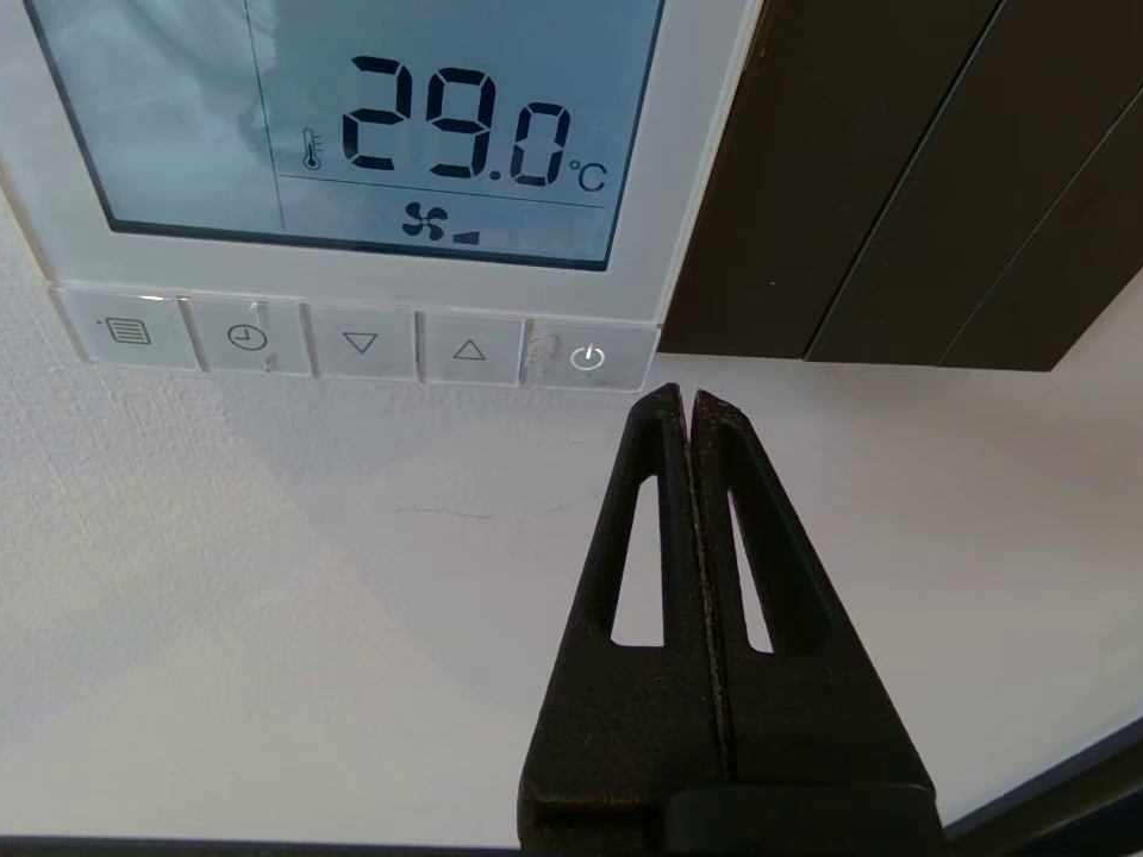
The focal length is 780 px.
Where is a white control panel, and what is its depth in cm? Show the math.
Location: (695, 156)
Opposite edges: (8, 196), (703, 196)
Apparent span = 703 - 8 = 695 px
Real span: about 8.3 cm
Distance = focal length * real span / apparent span = 780 * 8.3 / 695 = 9.3 cm
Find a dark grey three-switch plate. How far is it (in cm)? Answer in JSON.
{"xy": [931, 179], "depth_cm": 11.1}
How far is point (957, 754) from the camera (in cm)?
38.2
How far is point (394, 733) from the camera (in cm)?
25.1
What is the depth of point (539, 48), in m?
0.085
